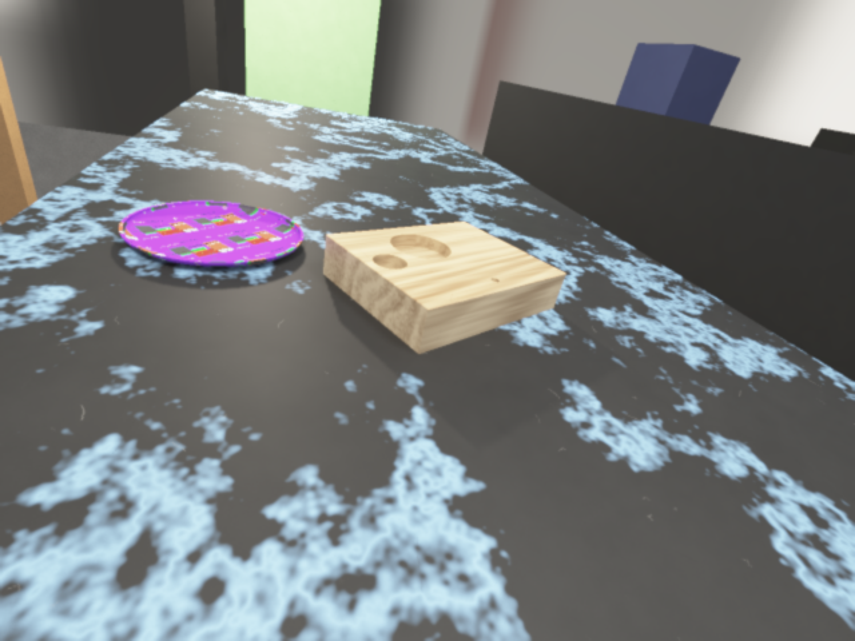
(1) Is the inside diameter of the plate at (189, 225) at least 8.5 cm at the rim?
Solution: yes
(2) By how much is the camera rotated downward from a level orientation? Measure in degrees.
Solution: 30
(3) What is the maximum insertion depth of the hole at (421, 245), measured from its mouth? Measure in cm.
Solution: 1.1
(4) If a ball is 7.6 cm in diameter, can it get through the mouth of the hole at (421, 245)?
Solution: no
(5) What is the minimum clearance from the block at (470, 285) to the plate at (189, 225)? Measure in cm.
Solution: 3.3
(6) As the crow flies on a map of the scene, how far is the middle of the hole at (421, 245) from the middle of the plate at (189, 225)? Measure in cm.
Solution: 17.8
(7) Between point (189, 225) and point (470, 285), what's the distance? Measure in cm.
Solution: 26.6
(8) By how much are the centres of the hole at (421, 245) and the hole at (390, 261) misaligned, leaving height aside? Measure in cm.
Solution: 5.0
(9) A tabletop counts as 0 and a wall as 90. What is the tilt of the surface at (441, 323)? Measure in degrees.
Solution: 90
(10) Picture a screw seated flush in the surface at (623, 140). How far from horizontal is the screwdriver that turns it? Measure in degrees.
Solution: 0
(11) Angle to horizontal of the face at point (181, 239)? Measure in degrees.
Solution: 0
